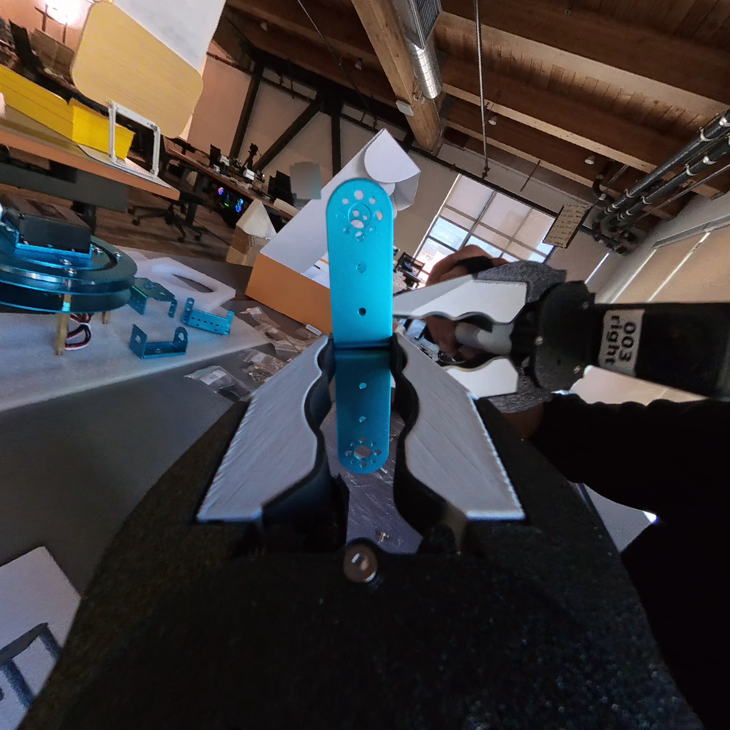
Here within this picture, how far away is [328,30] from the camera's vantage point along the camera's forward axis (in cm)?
443.6

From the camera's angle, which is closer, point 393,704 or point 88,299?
point 393,704

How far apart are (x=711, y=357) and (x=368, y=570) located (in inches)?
7.22

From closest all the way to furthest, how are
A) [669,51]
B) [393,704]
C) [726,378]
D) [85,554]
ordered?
[393,704] → [726,378] → [85,554] → [669,51]

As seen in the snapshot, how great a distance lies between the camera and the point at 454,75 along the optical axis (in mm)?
4116

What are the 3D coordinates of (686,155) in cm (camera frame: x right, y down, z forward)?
(297.8, -194.1, 284.1)

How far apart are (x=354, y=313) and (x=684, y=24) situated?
4339 millimetres

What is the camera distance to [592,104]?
12.059 feet

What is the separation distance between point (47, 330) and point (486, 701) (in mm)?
376

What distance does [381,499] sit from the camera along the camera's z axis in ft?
0.957

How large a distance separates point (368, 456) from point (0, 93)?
1.862 metres

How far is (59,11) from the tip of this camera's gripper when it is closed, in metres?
7.921

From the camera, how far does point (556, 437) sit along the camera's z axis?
1.336ft

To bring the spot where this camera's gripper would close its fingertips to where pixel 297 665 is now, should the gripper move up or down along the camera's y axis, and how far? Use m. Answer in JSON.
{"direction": "down", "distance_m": 0.055}

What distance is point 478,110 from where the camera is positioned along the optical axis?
15.919ft

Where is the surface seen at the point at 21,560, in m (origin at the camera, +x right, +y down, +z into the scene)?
(-0.162, 0.092, 0.145)

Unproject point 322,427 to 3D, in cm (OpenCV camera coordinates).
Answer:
(-4.7, 7.0, 34.6)

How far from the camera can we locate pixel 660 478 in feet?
1.069

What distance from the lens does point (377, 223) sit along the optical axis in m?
0.115

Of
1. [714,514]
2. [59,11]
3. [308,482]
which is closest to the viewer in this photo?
[308,482]

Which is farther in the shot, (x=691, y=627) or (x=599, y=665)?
(x=691, y=627)

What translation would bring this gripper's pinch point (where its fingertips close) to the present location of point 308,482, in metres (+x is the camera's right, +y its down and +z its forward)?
(-0.013, 0.041, -0.084)

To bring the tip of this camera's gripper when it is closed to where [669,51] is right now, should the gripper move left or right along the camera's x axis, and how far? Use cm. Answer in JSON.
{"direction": "right", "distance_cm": 252.2}

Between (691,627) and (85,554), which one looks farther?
(691,627)

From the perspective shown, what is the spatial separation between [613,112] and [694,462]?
5.235 m

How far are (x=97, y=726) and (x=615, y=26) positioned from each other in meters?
4.485

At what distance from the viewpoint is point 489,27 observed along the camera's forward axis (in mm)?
2960
